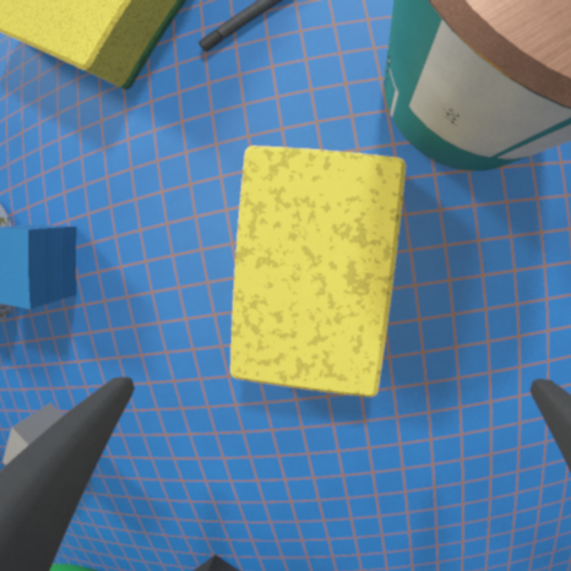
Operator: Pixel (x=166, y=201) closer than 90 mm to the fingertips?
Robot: No.
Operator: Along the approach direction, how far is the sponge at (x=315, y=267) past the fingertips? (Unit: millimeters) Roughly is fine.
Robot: 67
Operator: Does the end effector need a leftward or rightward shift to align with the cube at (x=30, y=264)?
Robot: left
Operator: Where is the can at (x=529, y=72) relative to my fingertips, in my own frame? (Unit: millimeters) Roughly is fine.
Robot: 35 right; 69 up; 4 back
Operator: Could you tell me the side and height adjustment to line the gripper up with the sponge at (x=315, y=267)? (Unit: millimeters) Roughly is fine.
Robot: 6 left; 7 up
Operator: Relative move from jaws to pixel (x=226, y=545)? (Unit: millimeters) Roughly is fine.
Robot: 66 left; 172 down; 61 forward
